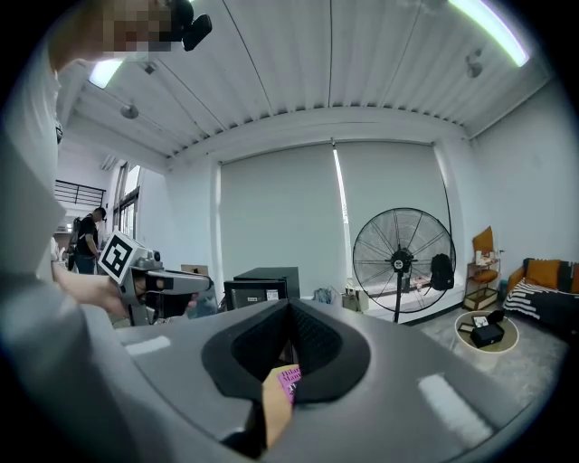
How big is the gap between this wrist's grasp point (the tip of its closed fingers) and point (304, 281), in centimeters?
166.2

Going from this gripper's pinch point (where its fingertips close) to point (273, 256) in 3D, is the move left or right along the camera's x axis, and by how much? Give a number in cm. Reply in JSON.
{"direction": "left", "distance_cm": 20.1}

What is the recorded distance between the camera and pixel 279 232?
1.702 metres

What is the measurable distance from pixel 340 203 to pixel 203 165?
2070 millimetres

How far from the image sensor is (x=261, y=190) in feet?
5.775

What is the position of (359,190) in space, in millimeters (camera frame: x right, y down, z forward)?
(862, -506, 1550)

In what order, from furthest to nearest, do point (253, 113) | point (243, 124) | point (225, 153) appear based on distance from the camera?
1. point (225, 153)
2. point (243, 124)
3. point (253, 113)

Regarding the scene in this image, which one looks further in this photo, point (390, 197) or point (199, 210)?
point (199, 210)

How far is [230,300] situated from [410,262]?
1.259 m

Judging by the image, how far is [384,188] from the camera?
149.1 cm

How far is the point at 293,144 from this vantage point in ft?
5.525

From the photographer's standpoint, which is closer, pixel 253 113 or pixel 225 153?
pixel 253 113

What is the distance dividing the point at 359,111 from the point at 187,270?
3.196 meters

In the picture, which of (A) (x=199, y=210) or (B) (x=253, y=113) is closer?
(B) (x=253, y=113)

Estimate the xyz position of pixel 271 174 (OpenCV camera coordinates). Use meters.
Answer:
(-0.245, -0.767, 1.747)

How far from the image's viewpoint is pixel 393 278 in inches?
35.11

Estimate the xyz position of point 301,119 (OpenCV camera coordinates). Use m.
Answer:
(0.143, -1.370, 1.404)

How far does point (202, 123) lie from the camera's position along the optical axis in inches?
53.01

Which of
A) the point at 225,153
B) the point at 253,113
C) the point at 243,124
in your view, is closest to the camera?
the point at 253,113

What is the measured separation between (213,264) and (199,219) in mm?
670

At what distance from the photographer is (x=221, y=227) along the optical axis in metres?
1.839

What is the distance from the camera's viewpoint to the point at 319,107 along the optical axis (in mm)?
1357

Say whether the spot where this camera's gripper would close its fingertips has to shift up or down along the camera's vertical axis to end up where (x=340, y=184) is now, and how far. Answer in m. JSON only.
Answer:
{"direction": "up", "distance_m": 0.643}

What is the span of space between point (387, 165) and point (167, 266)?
12.125ft

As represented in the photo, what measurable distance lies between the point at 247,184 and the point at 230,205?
38.2 centimetres

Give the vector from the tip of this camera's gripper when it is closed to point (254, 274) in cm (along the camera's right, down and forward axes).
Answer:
(-23.9, 24.9, 80.4)

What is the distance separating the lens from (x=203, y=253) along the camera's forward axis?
1.690 m
